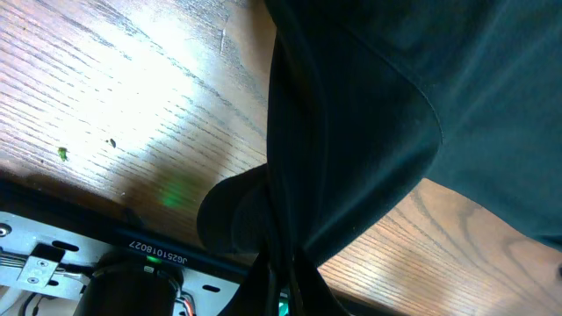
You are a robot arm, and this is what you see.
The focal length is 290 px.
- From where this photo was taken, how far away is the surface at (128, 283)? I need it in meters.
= 0.192
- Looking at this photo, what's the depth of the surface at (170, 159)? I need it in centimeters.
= 20.2
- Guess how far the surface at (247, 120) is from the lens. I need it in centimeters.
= 19.6
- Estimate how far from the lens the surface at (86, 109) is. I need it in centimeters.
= 17.4
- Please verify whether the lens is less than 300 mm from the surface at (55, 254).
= Yep.
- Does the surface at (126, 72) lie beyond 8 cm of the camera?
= Yep.
